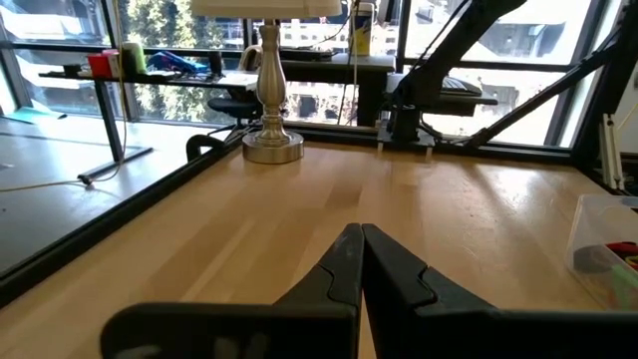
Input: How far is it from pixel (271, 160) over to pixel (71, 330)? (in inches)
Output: 16.2 in
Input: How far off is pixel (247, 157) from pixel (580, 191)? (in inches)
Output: 23.9 in
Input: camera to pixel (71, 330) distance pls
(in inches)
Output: 10.5 in
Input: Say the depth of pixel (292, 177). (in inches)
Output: 22.5 in
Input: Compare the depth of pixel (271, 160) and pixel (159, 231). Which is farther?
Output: pixel (271, 160)
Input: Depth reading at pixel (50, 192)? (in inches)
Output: 94.0 in
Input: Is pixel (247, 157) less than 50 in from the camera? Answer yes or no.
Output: yes
